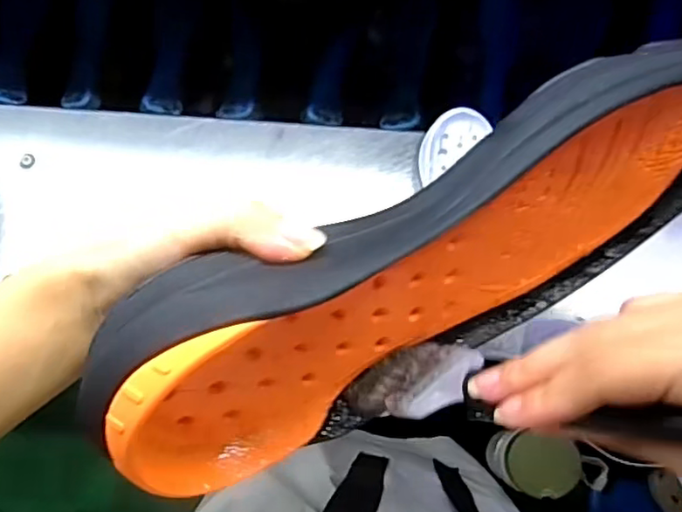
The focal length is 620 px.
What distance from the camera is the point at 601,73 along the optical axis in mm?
246

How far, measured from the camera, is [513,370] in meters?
0.23

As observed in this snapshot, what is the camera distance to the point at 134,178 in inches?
26.11

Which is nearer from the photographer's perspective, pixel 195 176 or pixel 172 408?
pixel 172 408

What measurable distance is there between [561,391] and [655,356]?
31mm

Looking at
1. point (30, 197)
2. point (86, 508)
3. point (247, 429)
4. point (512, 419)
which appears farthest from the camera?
point (86, 508)

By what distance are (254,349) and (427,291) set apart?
0.08 m

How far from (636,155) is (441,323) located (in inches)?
4.37

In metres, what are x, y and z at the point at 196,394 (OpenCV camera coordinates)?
(-0.058, 0.056, 0.238)

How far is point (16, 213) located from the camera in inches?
25.70

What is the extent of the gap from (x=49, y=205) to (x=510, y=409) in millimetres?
588

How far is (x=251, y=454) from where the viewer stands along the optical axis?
0.866 ft

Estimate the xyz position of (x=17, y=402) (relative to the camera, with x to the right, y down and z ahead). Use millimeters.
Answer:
(-140, 63, 251)

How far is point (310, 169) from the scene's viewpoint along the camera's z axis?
66.2cm

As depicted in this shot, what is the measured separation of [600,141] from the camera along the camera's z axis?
268 millimetres

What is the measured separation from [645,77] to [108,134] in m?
0.56

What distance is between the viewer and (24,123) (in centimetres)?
66.0

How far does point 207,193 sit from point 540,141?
473 mm

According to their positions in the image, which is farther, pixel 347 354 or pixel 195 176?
pixel 195 176

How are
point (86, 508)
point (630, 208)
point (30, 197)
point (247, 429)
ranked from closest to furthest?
point (247, 429)
point (630, 208)
point (30, 197)
point (86, 508)

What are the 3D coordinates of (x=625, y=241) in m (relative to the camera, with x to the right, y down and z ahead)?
(0.141, -0.006, 0.322)

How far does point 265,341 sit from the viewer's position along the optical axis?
23.6 cm

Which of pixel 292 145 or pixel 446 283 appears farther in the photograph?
pixel 292 145
